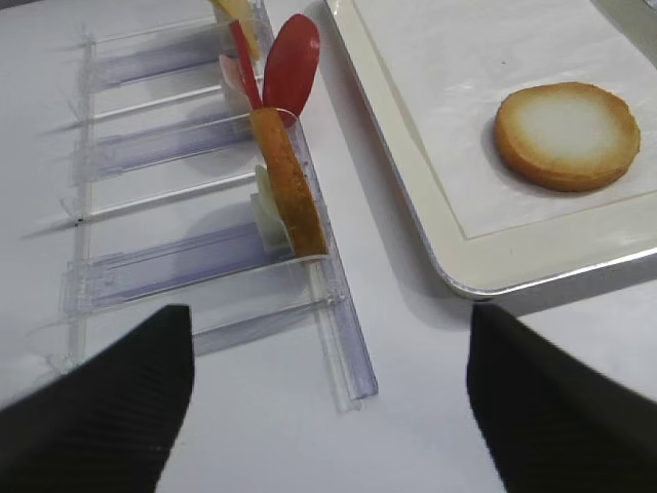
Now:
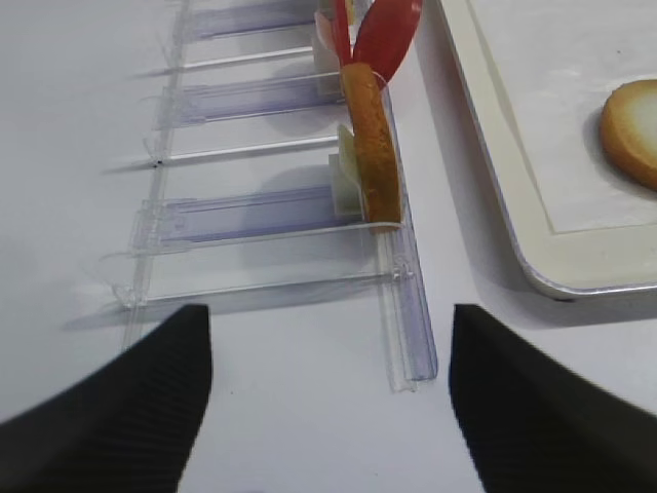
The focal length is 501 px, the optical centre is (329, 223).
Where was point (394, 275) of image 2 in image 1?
[328, 301]
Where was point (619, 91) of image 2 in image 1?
[507, 101]
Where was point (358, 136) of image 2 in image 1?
[273, 179]
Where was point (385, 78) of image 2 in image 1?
[295, 113]
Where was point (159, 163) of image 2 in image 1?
[80, 221]
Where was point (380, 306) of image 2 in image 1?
[318, 332]
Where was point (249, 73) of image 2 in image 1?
[162, 117]
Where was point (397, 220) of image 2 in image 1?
[323, 251]
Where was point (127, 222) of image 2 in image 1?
[54, 286]
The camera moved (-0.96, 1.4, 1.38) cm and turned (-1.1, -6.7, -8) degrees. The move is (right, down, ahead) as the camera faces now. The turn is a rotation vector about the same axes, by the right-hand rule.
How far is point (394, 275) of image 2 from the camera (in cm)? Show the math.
In image 1: (328, 301)
Lens distortion: small
With the camera's turn undone = (328, 301) rotated by (1.1, 6.7, 8) degrees = (376, 295)
Parallax in y = 295 - 275 = 20 px
Pixels from centre = 295 - 223 = 72 px
Depth = (focal length * move down - pixels from centre * move ahead) / parallax = (501 * 1.4 - 72 * 1.38) / 20 = (701.4 - 99.36) / 20 = 602.04 / 20 = 30.1 cm
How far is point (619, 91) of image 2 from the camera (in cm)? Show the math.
In image 1: (507, 101)
Lens distortion: small
With the camera's turn undone = (507, 101) rotated by (1.1, 6.7, 8) degrees = (594, 116)
Parallax in x = 594 - 619 = -25 px
Pixels from centre = 594 - 329 = 265 px
Depth = (focal length * move right - pixels from centre * move ahead) / parallax = (501 * (-0.96) - 265 * 1.38) / (-25) = (-480.96 - 365.7) / (-25) = -846.66 / (-25) = 33.9 cm
